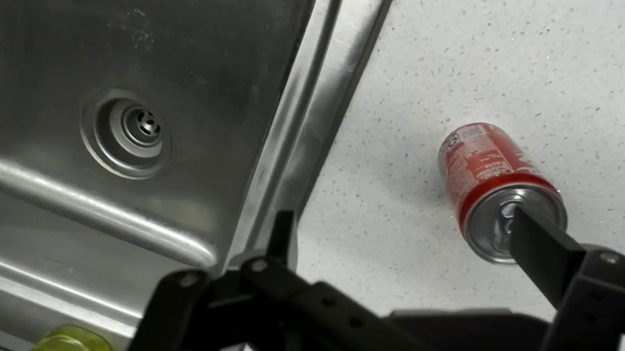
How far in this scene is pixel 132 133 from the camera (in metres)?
0.49

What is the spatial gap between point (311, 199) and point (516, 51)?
192 millimetres

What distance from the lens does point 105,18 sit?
1.426 feet

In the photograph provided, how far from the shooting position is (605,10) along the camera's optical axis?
0.853 feet

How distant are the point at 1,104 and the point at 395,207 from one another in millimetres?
475

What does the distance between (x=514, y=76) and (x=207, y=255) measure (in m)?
0.39

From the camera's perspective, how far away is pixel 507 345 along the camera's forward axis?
0.09m

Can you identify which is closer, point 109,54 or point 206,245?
point 109,54

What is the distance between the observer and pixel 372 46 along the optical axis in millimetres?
283

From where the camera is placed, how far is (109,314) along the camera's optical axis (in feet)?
1.41

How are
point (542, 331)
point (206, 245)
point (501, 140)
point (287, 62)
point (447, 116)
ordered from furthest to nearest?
point (206, 245) → point (287, 62) → point (447, 116) → point (501, 140) → point (542, 331)

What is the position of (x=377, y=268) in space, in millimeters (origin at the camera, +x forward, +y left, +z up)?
(365, -60, -85)

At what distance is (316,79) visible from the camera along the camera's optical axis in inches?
11.81

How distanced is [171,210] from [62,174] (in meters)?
0.14

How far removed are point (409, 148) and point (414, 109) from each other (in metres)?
0.03

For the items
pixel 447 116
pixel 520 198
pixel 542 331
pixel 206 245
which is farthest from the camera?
pixel 206 245

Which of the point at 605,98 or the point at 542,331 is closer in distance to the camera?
the point at 542,331

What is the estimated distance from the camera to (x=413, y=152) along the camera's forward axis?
31.6 centimetres

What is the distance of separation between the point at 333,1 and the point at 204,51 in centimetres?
20.2

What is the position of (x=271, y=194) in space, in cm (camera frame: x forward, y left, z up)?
(34.7, 3.5, -1.7)

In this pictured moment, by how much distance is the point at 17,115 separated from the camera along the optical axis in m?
0.50

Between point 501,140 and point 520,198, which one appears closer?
point 520,198

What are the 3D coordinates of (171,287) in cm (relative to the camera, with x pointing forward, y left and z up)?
(10.6, 3.7, -2.9)
